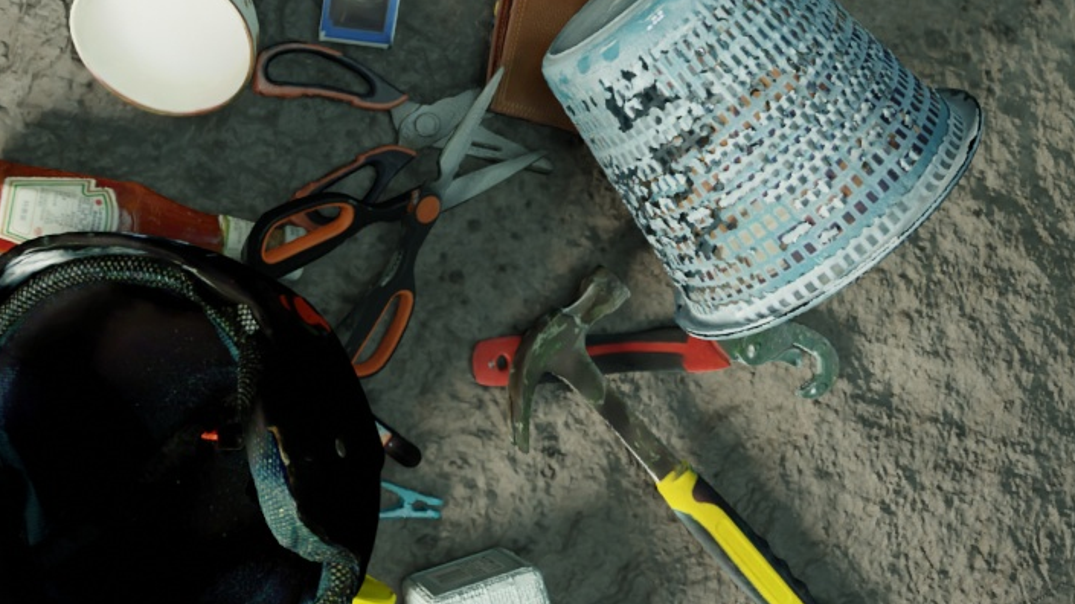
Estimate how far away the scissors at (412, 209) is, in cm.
89.0
